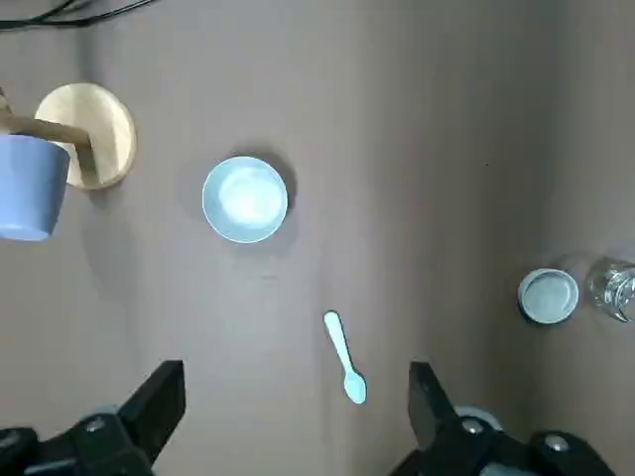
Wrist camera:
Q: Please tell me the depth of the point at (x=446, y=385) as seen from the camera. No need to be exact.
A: 62 centimetres
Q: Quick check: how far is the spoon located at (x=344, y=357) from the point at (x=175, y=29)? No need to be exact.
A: 55 centimetres
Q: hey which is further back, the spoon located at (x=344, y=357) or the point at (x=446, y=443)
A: the spoon located at (x=344, y=357)
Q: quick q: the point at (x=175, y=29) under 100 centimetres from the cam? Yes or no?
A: yes
